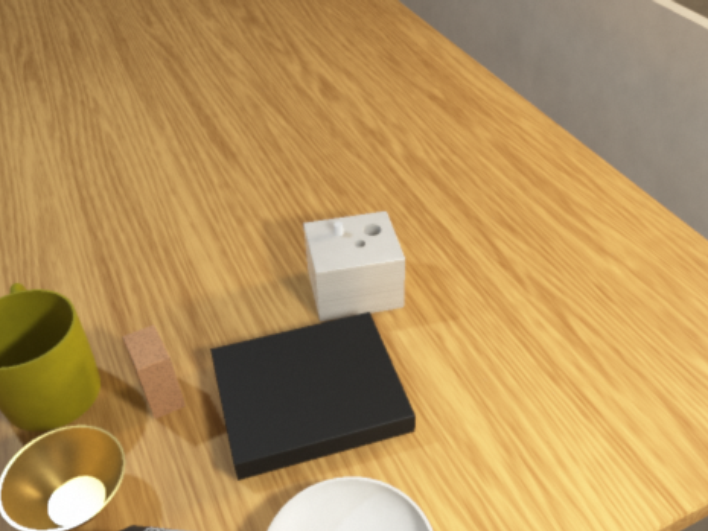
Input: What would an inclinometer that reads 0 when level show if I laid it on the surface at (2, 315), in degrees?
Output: 90
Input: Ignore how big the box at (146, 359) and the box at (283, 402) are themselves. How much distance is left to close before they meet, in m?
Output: 0.028
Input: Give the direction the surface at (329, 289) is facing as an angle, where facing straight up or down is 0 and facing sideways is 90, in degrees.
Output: 90
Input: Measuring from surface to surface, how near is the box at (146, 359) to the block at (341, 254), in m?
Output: 0.135
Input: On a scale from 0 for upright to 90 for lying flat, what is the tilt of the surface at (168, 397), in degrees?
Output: 0
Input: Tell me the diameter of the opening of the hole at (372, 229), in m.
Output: 0.017
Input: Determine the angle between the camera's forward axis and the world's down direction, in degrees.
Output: 48
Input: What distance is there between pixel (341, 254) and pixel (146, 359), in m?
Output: 0.184
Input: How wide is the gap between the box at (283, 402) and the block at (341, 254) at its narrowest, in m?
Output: 0.019
